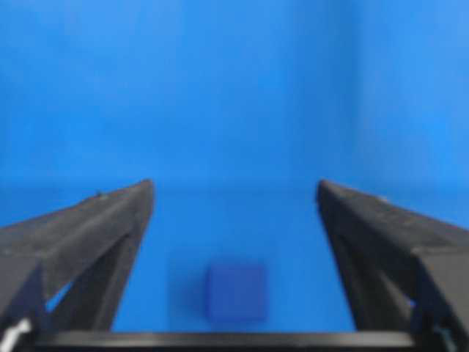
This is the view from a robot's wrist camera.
The blue block is approximately 3.6 centimeters in width.
The z-distance from the camera to the blue block is 28.9 centimeters.
